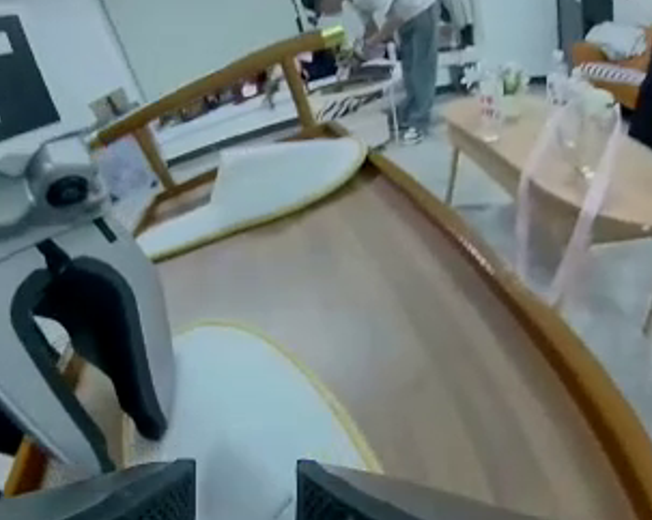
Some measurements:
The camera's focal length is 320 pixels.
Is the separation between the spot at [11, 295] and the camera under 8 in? yep
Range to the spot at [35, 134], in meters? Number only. 0.086
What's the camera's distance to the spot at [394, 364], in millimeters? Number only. 148
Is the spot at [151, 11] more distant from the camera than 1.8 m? yep
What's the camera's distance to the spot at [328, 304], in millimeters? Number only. 190
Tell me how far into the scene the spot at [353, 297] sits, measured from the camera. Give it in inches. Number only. 7.4
